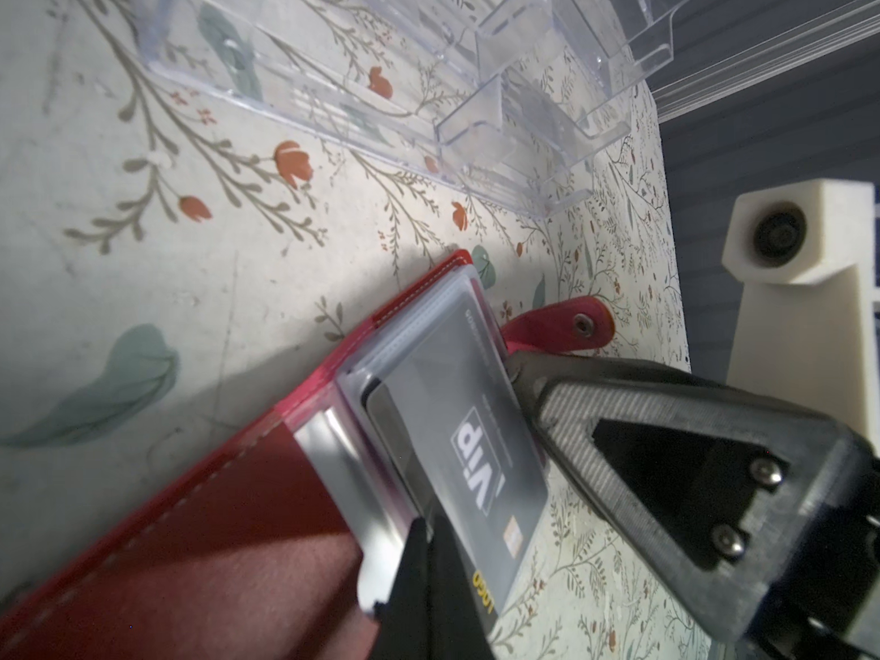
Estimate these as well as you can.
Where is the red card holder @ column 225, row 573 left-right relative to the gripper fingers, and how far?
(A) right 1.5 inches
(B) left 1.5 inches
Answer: (B)
